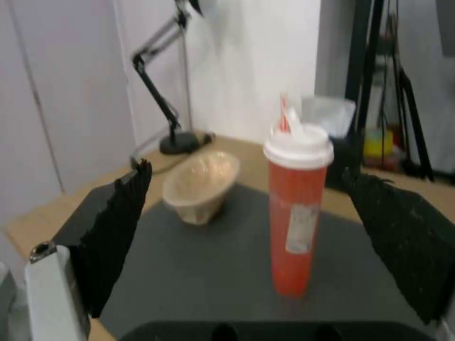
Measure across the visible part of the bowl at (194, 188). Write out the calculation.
Physical span ≈ 18.2 cm
Endpoints: (179, 216), (217, 151)
Span in the image = sqrt((217 - 179)^2 + (216 - 151)^2) = 75 px
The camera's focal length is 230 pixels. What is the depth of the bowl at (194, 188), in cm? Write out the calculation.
Distance from the camera = focal length * physical span / span in the image = 230 * 18.2 / 75 = 55.8 cm
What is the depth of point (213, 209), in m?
0.479
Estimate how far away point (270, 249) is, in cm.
43.3
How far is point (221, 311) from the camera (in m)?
0.339
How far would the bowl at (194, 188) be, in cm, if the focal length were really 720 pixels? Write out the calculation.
Distance from the camera = focal length * physical span / span in the image = 720 * 18.2 / 75 = 174.7 cm
